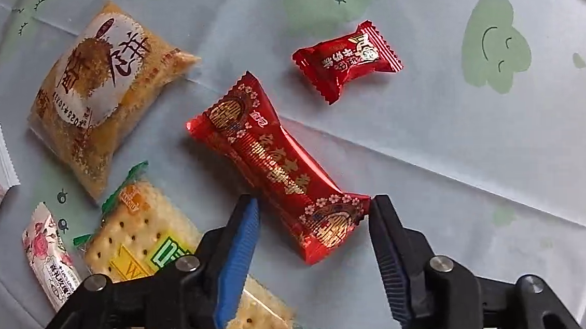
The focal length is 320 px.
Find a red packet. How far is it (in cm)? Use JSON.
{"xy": [241, 126], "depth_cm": 12.4}
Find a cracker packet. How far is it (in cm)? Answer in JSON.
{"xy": [111, 75], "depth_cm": 12.2}
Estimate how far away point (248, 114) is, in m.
0.13
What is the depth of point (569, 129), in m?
0.14
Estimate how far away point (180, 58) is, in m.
0.13
